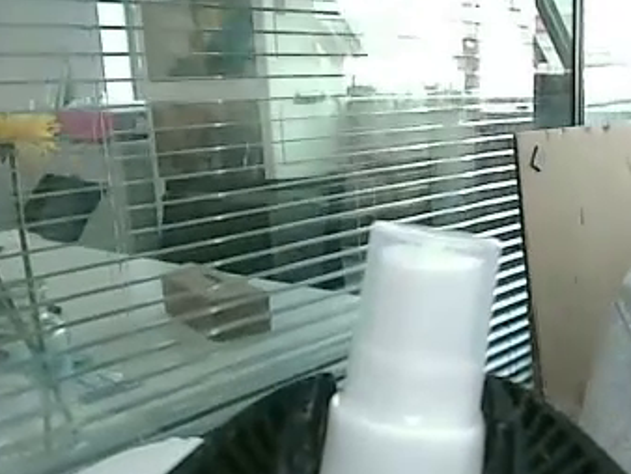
Please verify whether the lens is less than 1.8 meters from the spot at (x=122, y=249).
=> yes
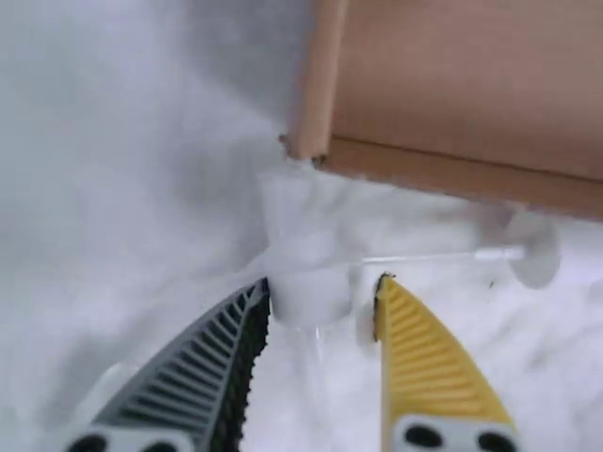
Please verify whether the lens is less than 0.21 meters from the spot at (x=289, y=330).
=> yes
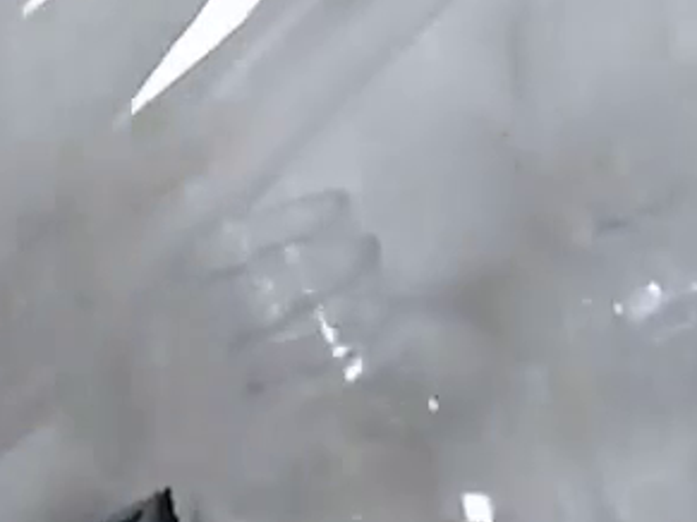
Please verify whether the lens is less than 0.09 meters from the spot at (x=147, y=281).
=> no
